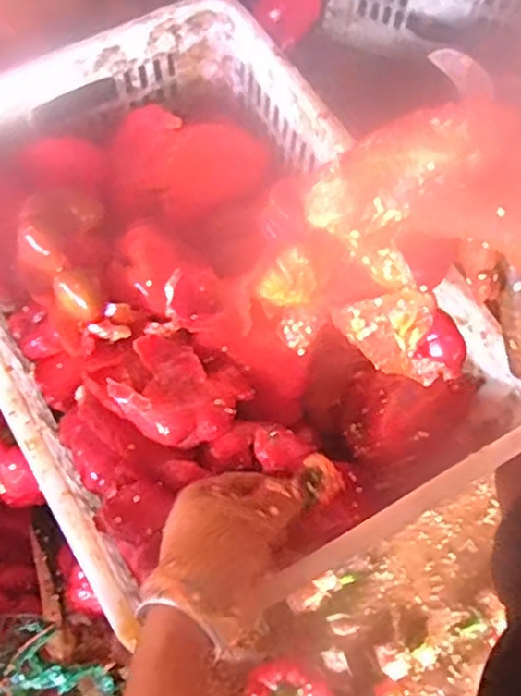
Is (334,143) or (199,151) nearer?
(334,143)

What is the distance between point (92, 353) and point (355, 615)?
1.246ft

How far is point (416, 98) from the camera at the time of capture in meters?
0.988

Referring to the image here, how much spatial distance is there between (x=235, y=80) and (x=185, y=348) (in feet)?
1.029

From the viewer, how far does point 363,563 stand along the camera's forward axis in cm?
69.1

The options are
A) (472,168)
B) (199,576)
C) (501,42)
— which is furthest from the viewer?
(501,42)

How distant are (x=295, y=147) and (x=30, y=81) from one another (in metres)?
0.255

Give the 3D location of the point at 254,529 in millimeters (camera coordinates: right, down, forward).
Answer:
(-4, 109, 394)

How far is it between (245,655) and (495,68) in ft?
2.680

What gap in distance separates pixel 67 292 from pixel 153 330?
7.4 cm

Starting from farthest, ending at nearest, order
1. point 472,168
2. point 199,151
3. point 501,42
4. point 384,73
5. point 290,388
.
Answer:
point 384,73 → point 501,42 → point 199,151 → point 290,388 → point 472,168

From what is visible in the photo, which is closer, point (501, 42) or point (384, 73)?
point (501, 42)

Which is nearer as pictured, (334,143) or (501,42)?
(334,143)

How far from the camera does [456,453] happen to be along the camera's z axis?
597mm

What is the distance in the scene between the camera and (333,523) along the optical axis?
512 millimetres

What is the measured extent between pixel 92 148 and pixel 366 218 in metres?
0.388

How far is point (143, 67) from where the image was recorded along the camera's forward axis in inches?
26.04

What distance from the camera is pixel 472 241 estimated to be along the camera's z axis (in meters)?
0.337

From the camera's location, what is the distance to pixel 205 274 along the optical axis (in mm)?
562

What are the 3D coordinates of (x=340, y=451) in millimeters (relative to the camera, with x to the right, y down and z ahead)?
(70, 91, 581)

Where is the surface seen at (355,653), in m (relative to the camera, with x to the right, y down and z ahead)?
(0.094, 0.303, 0.645)

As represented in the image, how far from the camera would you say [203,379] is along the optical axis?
0.510m

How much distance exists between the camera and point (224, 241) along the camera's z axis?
25.69 inches
